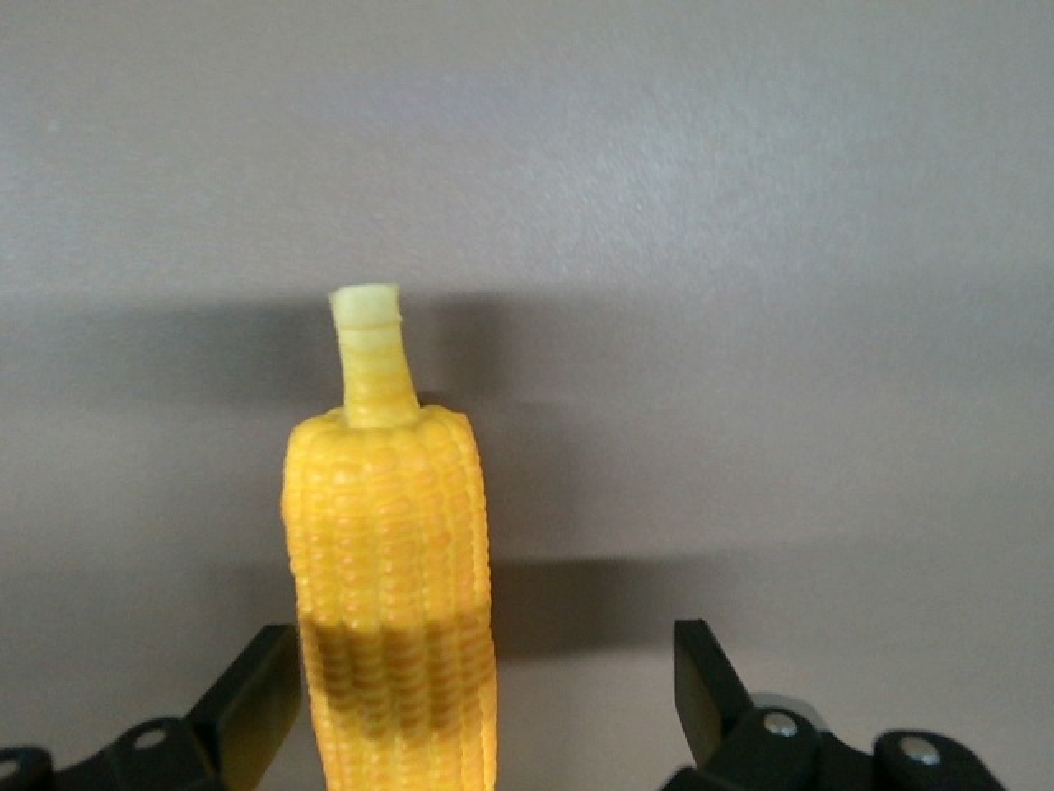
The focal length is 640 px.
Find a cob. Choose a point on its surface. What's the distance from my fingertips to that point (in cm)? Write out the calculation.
Where the fingertips would meet: at (489, 630), depth: about 16.4 cm
Cob: at (392, 594), depth: about 14.3 cm
Forward = object depth - fingertip depth = 14.3 - 16.4 = -2.1 cm
Right of the fingertips: about -2.0 cm
Down from the fingertips: about -1.6 cm
Total distance = sqrt(forward^2 + right^2 + down^2) = sqrt((-2.1)^2 + (-2.0)^2 + (-1.6)^2) = 3.3 cm
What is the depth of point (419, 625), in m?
0.15
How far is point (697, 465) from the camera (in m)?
0.18
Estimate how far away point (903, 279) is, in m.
0.17
